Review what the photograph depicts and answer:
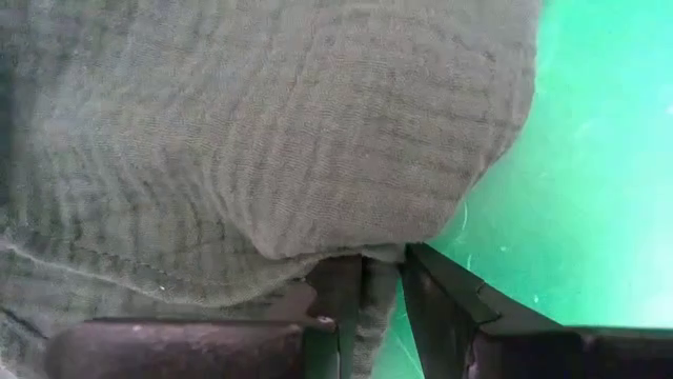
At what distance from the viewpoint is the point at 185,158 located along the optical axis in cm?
9.1

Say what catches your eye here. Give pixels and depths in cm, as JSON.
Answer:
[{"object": "hem", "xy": [381, 276], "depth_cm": 9.9}]

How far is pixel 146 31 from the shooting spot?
0.307 feet

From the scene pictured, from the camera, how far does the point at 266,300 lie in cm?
9.7

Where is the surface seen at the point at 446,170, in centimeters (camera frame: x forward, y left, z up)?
(9.1, -2.9, 0.6)

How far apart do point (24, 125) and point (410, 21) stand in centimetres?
11.0

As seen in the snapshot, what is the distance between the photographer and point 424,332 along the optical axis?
0.082 meters

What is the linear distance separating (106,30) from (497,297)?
119mm

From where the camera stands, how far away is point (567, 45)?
0.331 ft

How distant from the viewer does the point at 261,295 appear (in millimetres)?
96

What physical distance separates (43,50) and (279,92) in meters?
0.068

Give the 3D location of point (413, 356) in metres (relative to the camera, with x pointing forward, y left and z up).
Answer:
(0.107, -0.023, -0.051)

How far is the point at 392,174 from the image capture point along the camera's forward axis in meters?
0.090

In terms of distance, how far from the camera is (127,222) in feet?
0.316

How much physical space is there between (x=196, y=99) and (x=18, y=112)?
0.052 meters
